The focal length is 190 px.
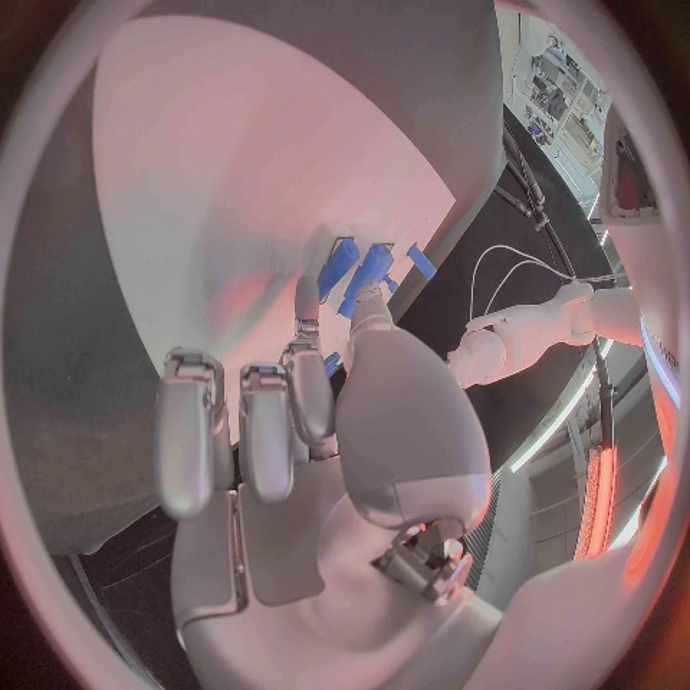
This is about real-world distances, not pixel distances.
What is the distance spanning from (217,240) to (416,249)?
0.748 feet

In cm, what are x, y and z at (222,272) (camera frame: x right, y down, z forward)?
(-5.8, -2.8, 8.4)

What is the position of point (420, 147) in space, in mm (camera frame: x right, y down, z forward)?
(64, -123, 115)

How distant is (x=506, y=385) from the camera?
2.400ft

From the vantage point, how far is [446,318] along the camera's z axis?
0.669 meters

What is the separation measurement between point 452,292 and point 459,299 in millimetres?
34

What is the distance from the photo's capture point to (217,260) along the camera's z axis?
7.8 centimetres

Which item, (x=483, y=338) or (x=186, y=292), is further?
(x=483, y=338)

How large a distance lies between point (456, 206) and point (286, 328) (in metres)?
0.335

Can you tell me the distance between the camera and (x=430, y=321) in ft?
2.332

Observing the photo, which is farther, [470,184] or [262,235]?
[470,184]

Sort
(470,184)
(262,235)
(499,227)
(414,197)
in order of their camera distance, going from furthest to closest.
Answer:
(499,227) → (470,184) → (414,197) → (262,235)

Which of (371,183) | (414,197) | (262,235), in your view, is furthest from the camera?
(414,197)

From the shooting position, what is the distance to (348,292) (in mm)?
163

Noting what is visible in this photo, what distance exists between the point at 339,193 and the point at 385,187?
47mm

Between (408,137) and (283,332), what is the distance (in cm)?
16.2

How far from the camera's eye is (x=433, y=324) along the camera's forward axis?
27.72 inches

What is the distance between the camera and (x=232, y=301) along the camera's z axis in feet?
0.334

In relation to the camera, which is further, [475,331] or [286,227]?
[475,331]

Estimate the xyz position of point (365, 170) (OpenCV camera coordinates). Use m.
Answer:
(0.017, -0.086, 0.101)

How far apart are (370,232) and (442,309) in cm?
64.3

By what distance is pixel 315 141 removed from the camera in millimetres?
70

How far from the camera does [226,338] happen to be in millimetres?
119
